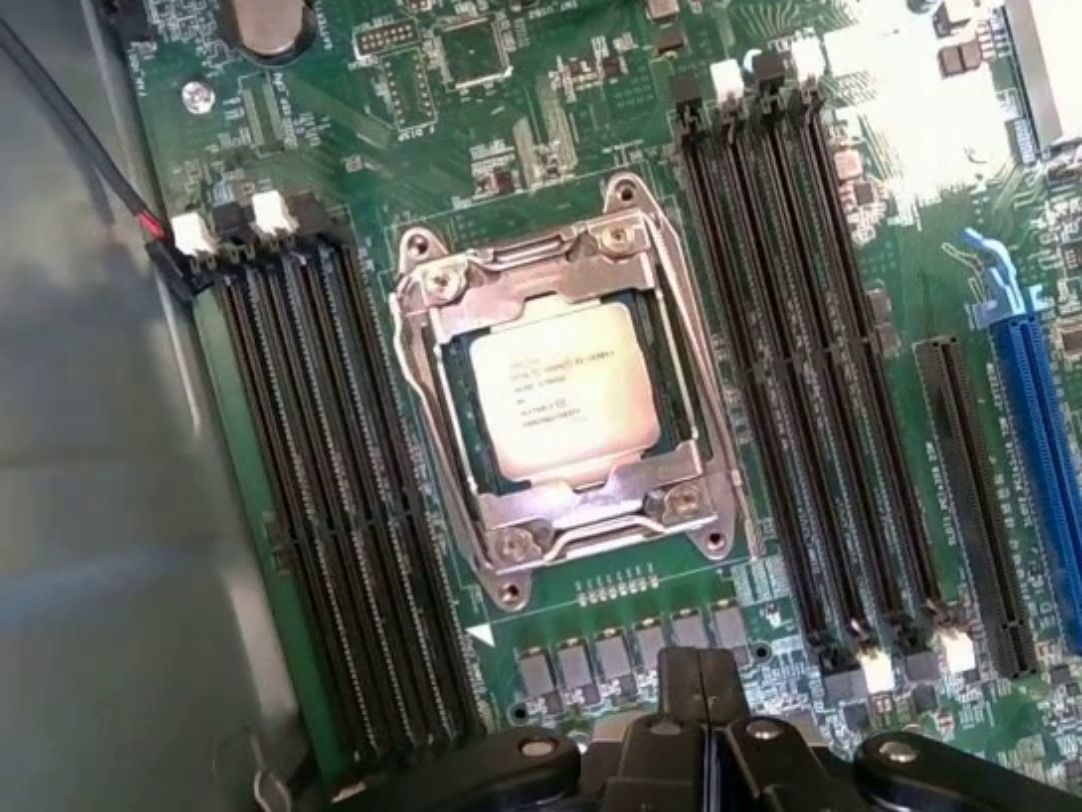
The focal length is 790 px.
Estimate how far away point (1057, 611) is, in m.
0.207
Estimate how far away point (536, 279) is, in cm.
19.9
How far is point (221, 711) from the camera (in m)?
0.185
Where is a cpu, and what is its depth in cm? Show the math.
Position in the image: (563, 393)
Edge pixels: (486, 421), (648, 375)
Apparent size = sqrt((648 - 486)**2 + (421 - 375)**2) = 168 px
True size ~ 4.3 cm
Distance = focal length * true size / apparent size = 790 * 4.3 / 168 = 20.2 cm
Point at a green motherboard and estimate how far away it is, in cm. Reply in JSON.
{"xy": [597, 90], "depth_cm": 20.4}
